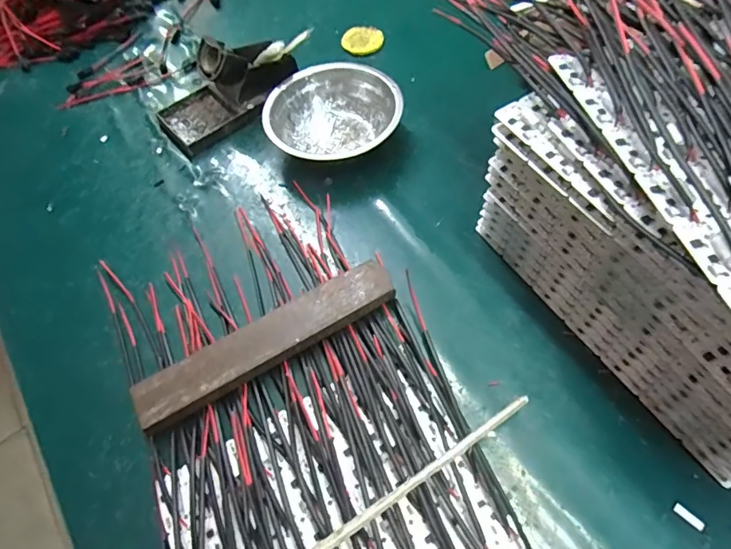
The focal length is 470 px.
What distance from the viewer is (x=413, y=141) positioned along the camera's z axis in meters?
0.464

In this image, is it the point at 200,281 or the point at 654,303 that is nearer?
the point at 654,303

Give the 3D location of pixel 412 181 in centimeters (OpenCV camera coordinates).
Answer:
(4.4, -8.6, 43.9)

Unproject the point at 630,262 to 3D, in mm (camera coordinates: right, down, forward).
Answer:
(151, -7, 271)

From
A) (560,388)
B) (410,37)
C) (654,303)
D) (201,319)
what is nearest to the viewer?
(654,303)

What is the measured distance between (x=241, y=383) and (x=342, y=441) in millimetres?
83

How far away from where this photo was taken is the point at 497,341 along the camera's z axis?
1.169 ft

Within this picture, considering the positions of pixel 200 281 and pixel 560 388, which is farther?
pixel 200 281

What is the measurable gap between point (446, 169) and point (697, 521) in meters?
0.317

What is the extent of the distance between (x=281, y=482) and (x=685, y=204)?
0.928ft

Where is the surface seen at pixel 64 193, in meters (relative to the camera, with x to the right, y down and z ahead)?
(-0.284, -0.076, 0.448)

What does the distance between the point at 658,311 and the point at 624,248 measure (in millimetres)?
41

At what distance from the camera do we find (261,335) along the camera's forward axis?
0.347 metres

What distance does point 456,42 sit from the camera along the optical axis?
50.9 centimetres

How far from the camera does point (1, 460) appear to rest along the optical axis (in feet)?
3.235

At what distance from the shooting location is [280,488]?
30.9cm

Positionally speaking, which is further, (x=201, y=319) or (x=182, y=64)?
(x=182, y=64)

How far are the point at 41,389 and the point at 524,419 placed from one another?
1.158 ft

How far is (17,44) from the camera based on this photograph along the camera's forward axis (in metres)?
0.559

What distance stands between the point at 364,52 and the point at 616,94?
1.104 feet

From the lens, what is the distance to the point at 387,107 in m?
0.458

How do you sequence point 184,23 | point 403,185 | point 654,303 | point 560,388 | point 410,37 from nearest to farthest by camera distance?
point 654,303 → point 560,388 → point 403,185 → point 410,37 → point 184,23

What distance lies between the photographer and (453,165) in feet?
1.445
